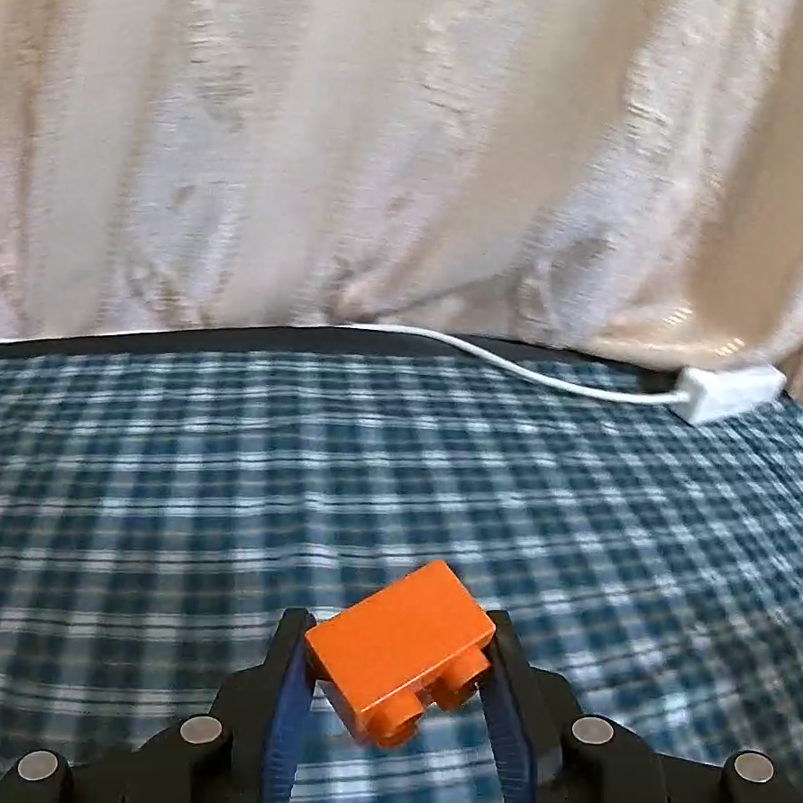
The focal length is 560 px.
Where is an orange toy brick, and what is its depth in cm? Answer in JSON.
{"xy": [400, 662], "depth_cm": 9.8}
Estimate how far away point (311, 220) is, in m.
0.399
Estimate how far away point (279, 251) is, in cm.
41.4
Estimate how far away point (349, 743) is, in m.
0.198
